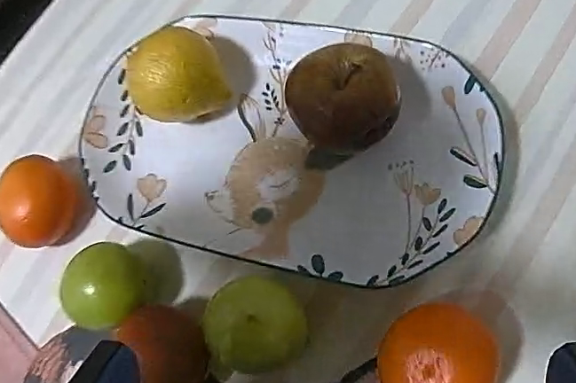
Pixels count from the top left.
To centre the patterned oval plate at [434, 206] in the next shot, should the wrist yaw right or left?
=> right
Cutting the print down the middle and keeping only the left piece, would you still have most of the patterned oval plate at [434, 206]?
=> no
